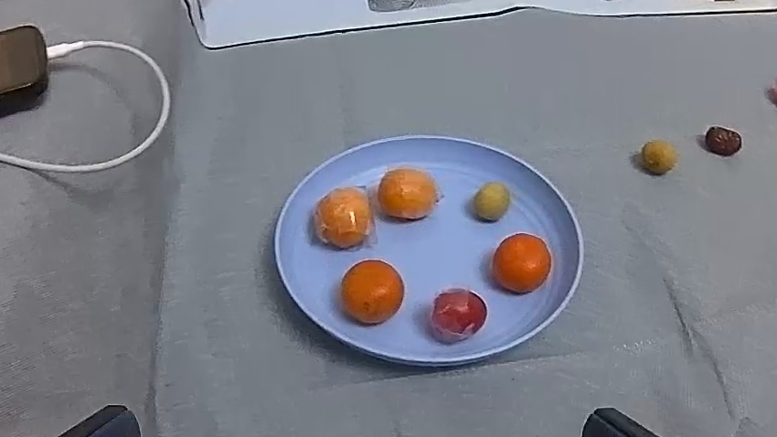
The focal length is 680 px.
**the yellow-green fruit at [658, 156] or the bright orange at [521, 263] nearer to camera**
the bright orange

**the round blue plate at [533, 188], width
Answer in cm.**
20.1 cm

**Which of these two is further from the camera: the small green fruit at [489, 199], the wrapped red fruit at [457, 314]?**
the small green fruit

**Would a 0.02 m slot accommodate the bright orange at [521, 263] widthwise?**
no

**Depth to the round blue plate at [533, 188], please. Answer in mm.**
471 mm

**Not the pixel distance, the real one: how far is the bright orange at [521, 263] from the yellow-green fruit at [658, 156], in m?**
0.174 m

